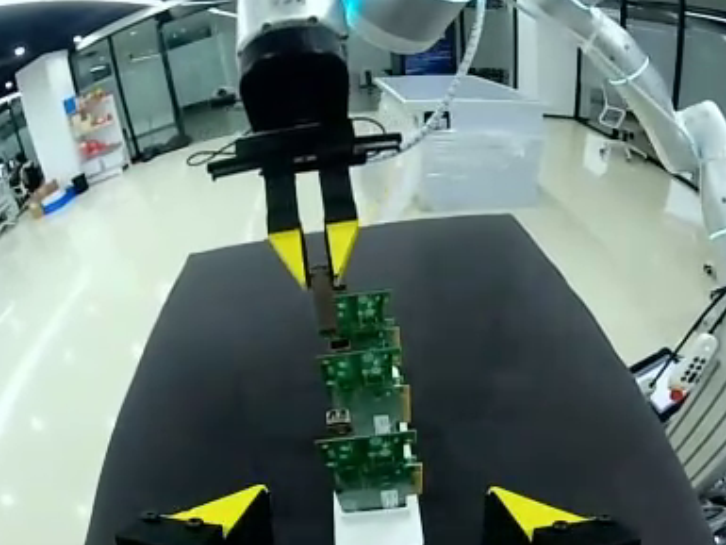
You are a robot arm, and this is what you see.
Length of the straight line joining pixel (468, 191) and pixel (589, 378)? Use feet. Round it. Digits only.
7

Find the distance between pixel (704, 234) and the camera. Use feet. Round it. Digits only.
8

Estimate how far from the lens pixel (523, 110) is. Use feet. Round it. Digits only.
7

Depth to pixel (155, 232), please. Use feet. Round it. Digits only.
10

Who's closer to the camera, pixel (468, 191) or pixel (93, 432)?
pixel (93, 432)

Let me know the depth of pixel (323, 187). Use feet. Round it. Digits only.
1

Kindly provide the distance between pixel (155, 232) and pixel (704, 234). Use feet. Round it. Digits only.
15

